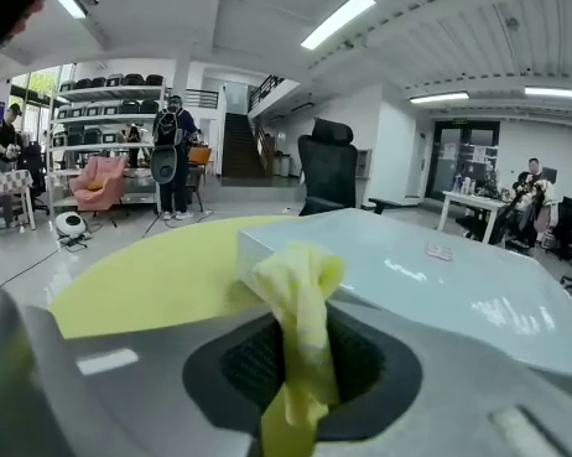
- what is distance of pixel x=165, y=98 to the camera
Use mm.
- Depth: 2381 mm.
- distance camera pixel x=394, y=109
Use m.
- The depth is 3.078 m.
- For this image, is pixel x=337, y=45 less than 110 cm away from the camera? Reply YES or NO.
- NO
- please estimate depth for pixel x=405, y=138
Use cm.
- Estimated at 345.9 cm.
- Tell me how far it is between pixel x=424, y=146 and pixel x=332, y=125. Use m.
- approx 4.552 m
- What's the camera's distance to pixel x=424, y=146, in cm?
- About 387.1 cm from the camera.
